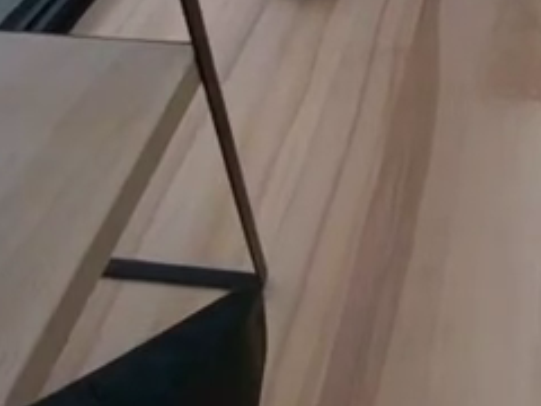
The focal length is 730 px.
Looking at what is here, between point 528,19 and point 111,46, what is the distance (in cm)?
33.9

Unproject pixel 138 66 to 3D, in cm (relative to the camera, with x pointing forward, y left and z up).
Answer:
(27.1, 4.4, 4.8)

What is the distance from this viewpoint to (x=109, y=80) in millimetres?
268

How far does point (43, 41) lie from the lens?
290 mm

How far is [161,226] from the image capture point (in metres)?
0.422

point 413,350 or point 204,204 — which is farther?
point 204,204

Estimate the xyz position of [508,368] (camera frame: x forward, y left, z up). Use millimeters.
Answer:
(325, -110, -77)

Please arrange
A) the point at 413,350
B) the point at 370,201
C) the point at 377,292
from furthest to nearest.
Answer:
the point at 370,201
the point at 377,292
the point at 413,350

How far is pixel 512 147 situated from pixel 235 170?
0.613 ft

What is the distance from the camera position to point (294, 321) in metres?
0.364

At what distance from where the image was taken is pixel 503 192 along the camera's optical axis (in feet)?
1.306

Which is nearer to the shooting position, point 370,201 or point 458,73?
point 370,201

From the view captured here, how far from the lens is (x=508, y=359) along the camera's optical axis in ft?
1.075

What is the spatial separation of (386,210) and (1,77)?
206mm

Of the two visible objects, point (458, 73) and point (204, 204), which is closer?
point (204, 204)

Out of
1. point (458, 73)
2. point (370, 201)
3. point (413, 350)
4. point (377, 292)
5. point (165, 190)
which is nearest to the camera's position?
point (413, 350)

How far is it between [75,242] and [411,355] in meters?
0.181

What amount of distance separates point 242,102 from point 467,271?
7.68 inches

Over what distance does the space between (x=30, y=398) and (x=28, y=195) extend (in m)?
0.066

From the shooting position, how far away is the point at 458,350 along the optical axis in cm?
33.5

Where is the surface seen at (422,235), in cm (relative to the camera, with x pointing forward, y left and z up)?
(38.6, -8.2, -1.8)

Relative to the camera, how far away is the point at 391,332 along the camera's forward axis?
349 millimetres

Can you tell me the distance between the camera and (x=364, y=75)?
48.6 centimetres
